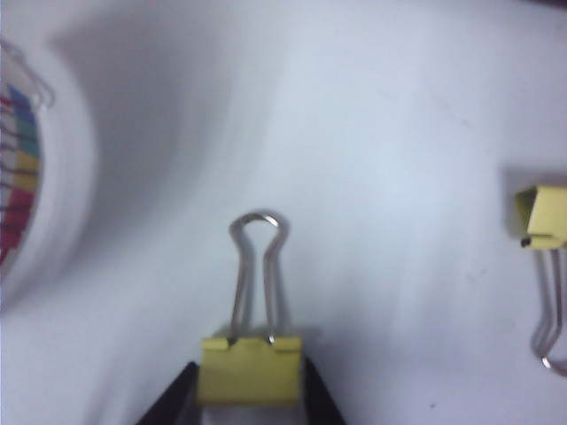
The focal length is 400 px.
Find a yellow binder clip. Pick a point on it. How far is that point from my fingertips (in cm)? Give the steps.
Where the fingertips would meet: pixel (251, 374), depth ≈ 9.5 cm
Yellow binder clip: pixel (244, 371), depth ≈ 9.1 cm
Forward = object depth - fingertip depth = 9.1 - 9.5 = -0.4 cm
Right of the fingertips ≈ -0.1 cm
Down from the fingertips ≈ -0.2 cm
Straight-line distance = √(forward² + right² + down²) = √((-0.4)² + (-0.1)² + (-0.2)²) = 0.5 cm
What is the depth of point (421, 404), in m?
0.098
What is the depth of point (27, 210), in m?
0.097
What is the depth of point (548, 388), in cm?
9.9
